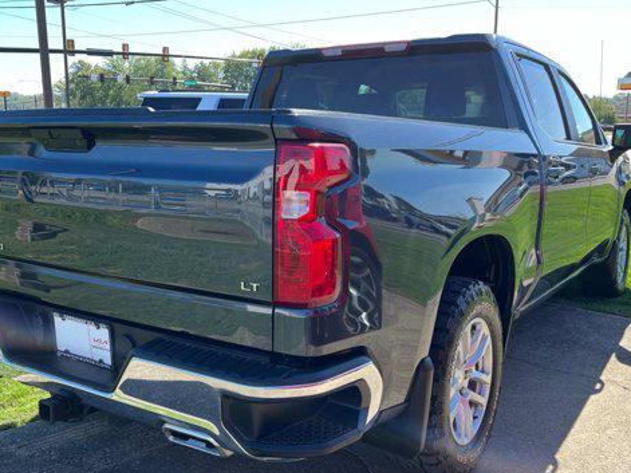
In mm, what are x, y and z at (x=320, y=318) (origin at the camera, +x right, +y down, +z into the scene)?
(15, 244, 1995)

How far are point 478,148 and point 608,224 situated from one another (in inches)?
111

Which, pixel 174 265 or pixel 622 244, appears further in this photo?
pixel 622 244

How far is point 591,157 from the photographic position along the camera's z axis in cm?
455

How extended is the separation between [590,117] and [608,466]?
115 inches

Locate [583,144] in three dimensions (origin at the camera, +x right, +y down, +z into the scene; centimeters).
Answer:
(181, -62, 457)

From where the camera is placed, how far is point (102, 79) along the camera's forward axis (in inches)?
1466

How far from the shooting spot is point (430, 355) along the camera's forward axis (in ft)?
8.61

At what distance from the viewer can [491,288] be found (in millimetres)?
3220

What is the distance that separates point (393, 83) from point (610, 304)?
126 inches

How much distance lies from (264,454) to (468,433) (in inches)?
52.2

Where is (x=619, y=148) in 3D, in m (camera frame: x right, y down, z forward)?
(2.30, -0.67, 5.12)

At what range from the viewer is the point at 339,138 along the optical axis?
206 cm

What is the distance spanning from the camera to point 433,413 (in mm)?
2656

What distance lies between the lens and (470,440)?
3043 millimetres

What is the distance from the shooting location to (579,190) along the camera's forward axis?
4279 mm

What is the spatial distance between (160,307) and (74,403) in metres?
0.70

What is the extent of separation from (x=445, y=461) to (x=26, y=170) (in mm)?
2032

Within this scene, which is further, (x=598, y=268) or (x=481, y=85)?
(x=598, y=268)

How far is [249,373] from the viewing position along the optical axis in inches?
78.9

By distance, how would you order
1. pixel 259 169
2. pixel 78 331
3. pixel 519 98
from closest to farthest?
pixel 259 169 < pixel 78 331 < pixel 519 98

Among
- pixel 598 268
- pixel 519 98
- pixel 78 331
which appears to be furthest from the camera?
pixel 598 268

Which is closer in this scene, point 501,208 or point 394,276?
point 394,276
